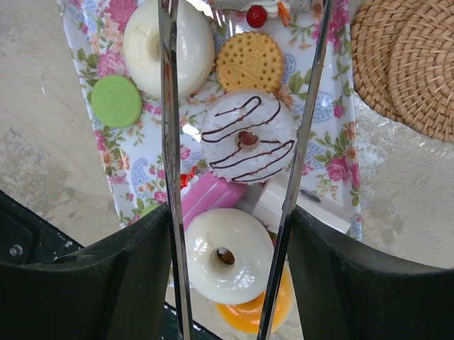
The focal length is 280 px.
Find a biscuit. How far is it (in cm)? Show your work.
Pixel: (250, 61)
Endpoints: (216, 60), (283, 63)
Size in pixels = √((283 − 216)² + (63 − 60)²) = 67 px
True size ≈ 4.8 cm
Depth = focal length × true size ÷ size in pixels = 280 × 4.8 ÷ 67 = 20.1 cm
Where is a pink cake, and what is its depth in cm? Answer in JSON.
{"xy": [209, 198], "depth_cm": 21.6}
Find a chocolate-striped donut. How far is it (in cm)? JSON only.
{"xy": [248, 138], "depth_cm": 19.6}
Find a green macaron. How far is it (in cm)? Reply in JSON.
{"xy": [115, 100], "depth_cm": 23.3}
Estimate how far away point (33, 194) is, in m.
0.311
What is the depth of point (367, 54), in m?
0.183
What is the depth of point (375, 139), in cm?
20.2
